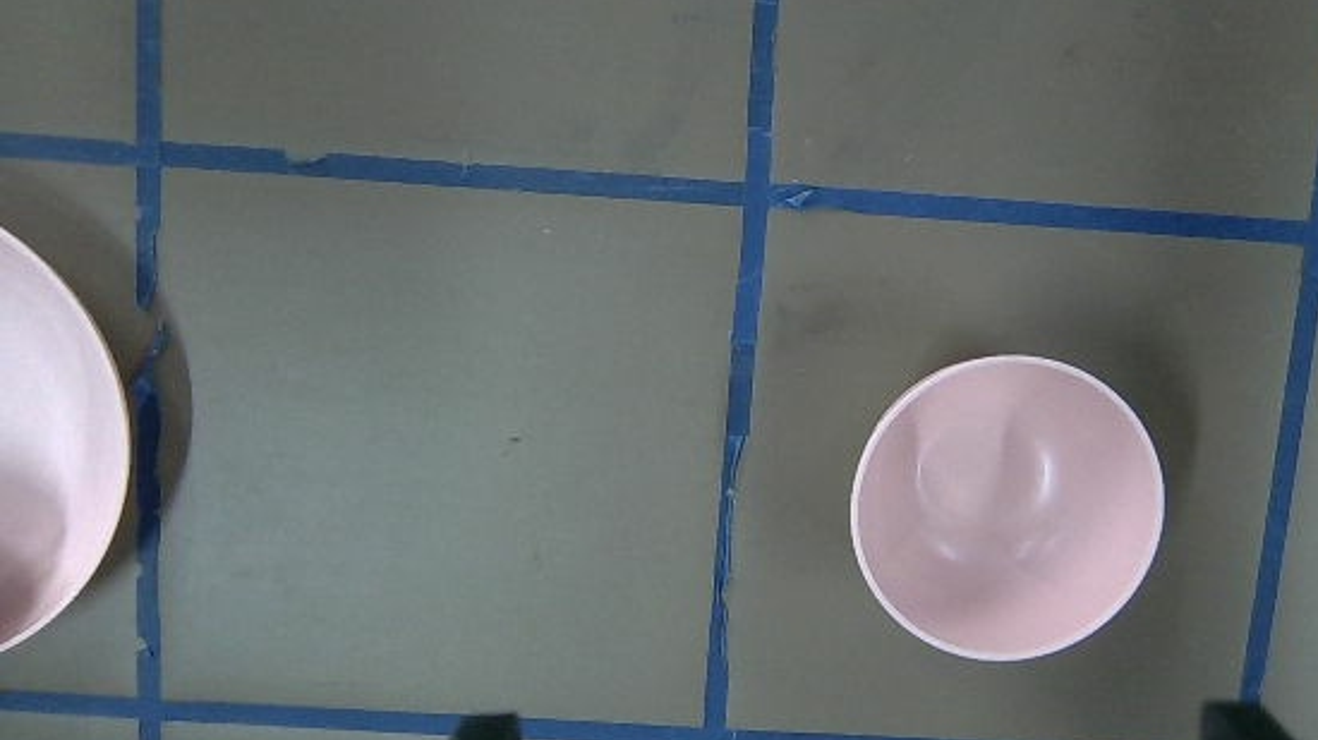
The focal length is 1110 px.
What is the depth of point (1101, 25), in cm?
44.9
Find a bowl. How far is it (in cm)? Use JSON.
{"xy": [1010, 492], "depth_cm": 47.3}
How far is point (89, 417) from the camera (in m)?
0.450
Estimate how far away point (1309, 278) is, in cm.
46.7
